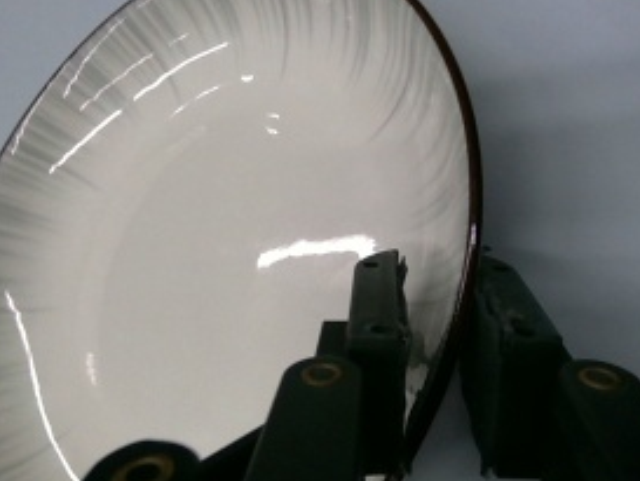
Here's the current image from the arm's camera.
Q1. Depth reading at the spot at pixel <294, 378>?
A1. around 0.066 metres

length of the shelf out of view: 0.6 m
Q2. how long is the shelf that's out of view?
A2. the shelf is 0.6 m long.

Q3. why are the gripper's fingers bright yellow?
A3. they aren't yellow, the gripper's fingers are black or very dark.

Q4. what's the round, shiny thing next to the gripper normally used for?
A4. it's normally used for serving or holding food.

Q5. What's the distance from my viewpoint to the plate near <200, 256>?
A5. around 0.171 metres

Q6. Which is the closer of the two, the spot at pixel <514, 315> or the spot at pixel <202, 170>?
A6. the spot at pixel <514, 315>

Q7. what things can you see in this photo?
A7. there's a glossy pale plate with a dark rim, a black gripper and a plain bluish-grey surface behind them.

